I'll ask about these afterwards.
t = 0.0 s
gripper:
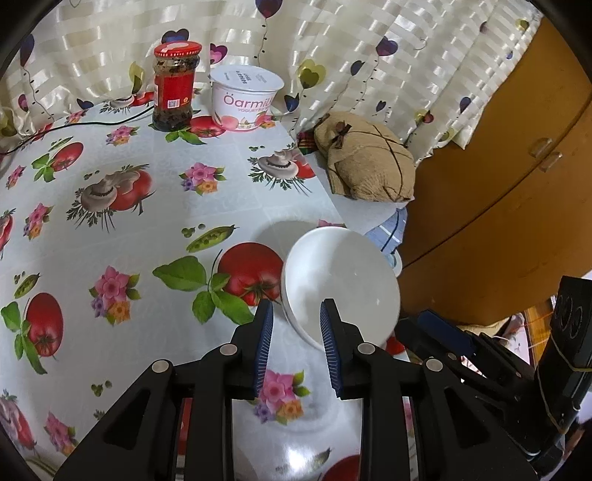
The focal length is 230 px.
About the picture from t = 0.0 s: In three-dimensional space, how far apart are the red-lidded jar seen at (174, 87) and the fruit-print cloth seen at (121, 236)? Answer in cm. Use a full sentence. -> The distance of the red-lidded jar seen at (174, 87) from the fruit-print cloth seen at (121, 236) is about 20.3 cm.
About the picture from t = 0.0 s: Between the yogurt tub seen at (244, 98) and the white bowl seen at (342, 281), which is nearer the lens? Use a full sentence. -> Comparing the white bowl seen at (342, 281) and the yogurt tub seen at (244, 98), the smaller distance from the camera belongs to the white bowl.
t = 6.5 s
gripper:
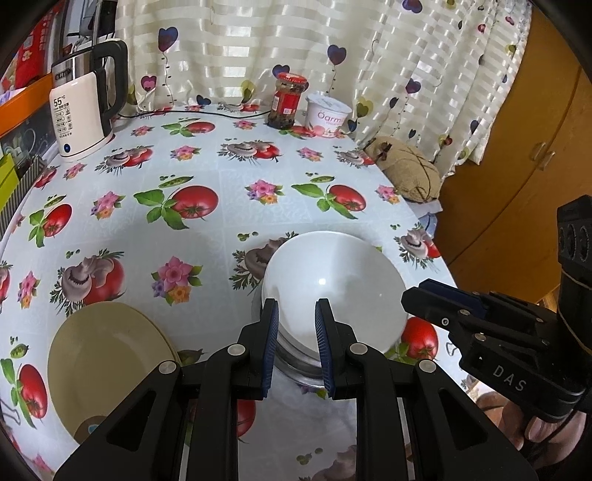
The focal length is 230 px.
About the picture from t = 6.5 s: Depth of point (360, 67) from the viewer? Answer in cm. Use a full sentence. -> The camera is separated from point (360, 67) by 43.3 cm.
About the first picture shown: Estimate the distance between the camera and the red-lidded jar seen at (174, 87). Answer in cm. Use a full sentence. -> The red-lidded jar seen at (174, 87) sits 21.3 cm from the camera.
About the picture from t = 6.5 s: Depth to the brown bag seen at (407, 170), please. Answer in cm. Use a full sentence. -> From where the picture was taken, the brown bag seen at (407, 170) is about 62.3 cm away.
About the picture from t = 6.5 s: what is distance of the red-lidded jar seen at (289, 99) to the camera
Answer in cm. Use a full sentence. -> From where the picture was taken, the red-lidded jar seen at (289, 99) is about 42.6 cm away.
